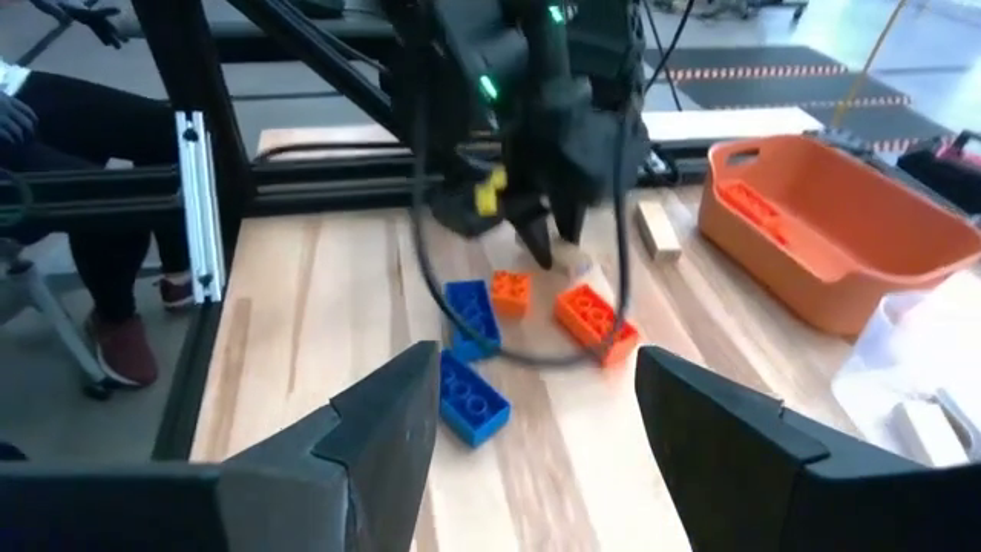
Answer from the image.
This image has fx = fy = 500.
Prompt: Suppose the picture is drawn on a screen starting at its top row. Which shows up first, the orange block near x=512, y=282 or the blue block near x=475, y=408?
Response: The orange block

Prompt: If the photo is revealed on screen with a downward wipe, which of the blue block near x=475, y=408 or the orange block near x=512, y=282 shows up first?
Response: The orange block

